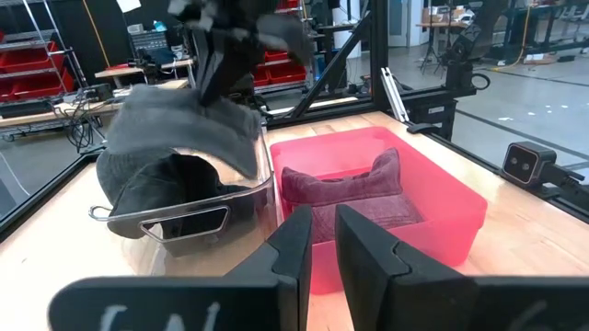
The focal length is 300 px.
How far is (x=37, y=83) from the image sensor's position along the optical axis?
320.7 centimetres

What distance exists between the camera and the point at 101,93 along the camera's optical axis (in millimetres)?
1810

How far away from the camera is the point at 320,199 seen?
376mm

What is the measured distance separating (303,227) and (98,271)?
37.3cm

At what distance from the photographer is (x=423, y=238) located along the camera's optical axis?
10.75 inches

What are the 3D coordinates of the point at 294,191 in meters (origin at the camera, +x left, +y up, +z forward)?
(0.003, -0.031, 0.383)

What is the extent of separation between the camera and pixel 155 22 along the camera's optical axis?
10.535 feet

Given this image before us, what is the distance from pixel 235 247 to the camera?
347mm

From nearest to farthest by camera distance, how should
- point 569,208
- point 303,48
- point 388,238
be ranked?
point 388,238 → point 303,48 → point 569,208

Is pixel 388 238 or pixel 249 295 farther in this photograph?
pixel 388 238

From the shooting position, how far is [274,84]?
3.619 m

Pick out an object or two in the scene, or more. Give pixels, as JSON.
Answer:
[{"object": "clear container", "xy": [185, 219]}]

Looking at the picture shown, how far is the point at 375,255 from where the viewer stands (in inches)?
2.69

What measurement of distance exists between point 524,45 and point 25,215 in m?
4.664

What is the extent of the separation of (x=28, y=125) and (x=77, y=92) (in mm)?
376

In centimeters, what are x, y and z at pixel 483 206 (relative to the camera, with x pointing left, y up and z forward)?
(-17.3, -3.6, 27.4)

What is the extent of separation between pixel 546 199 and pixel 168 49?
11.601ft

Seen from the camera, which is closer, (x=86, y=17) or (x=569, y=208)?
(x=569, y=208)
